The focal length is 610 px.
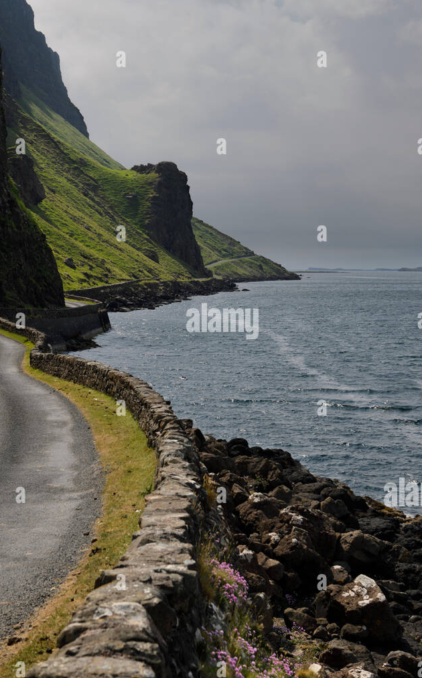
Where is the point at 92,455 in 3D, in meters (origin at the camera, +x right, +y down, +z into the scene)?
(-3.89, 3.85, 20.04)

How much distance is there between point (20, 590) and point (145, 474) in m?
6.45

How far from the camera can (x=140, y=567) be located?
7.28m

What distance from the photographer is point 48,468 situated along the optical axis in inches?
735

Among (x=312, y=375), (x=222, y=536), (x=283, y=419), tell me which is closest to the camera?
(x=222, y=536)

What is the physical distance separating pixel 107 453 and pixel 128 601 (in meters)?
14.1

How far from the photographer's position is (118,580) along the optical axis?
6.87 meters

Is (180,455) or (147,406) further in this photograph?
(147,406)

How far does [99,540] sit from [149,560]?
5493mm

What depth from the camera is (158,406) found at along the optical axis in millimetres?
21301

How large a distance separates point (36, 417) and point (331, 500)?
41.3 feet

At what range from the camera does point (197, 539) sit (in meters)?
10.0

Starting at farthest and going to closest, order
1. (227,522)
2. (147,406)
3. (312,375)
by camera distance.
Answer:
(312,375) > (147,406) > (227,522)

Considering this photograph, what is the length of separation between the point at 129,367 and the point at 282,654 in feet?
183

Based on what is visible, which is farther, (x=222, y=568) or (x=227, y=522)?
(x=227, y=522)

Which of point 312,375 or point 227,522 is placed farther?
point 312,375

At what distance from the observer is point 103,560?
1143 centimetres

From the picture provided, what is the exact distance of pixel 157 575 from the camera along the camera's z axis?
693 cm

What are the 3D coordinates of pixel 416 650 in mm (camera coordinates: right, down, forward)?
(4881, 7374, 14189)

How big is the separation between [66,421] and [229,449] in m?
9.60

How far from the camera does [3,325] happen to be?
61259mm

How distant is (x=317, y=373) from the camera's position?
218ft

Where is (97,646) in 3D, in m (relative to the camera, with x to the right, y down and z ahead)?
(-1.01, 2.72, 5.36)
